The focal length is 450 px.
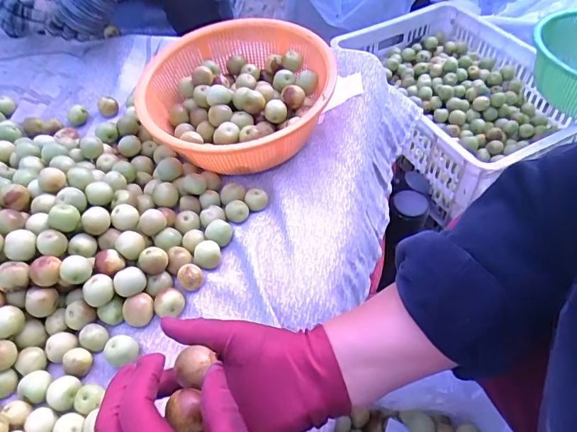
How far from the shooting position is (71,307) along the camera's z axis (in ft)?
1.547

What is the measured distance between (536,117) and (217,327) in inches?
37.94

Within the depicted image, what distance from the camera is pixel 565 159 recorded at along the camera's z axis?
0.953ft

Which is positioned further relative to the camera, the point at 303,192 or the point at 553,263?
the point at 303,192

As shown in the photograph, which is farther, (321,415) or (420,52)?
(420,52)

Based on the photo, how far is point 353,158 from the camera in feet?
1.928

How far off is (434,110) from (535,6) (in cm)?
88.8

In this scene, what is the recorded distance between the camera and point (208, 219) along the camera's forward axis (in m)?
0.545

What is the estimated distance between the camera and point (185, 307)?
0.481 m

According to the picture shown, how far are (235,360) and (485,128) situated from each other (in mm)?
833

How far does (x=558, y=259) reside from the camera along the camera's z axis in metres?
0.268

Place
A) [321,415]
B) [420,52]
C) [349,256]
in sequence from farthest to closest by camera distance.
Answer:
[420,52]
[349,256]
[321,415]

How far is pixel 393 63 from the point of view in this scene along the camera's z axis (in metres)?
1.050

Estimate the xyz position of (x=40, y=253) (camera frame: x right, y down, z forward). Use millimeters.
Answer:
(-263, 40, 474)

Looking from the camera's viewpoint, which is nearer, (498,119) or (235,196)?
(235,196)

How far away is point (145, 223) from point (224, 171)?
130 millimetres

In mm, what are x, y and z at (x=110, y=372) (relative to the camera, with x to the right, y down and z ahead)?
(-183, 160, 458)

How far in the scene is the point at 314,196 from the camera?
21.84 inches

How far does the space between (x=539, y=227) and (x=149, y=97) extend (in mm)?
531

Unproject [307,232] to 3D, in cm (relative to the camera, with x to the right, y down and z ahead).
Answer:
(2.2, 1.9, 51.5)

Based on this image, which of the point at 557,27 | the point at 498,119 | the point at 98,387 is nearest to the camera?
the point at 98,387

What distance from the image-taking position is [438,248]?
1.026 ft

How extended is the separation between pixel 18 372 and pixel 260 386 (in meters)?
0.289
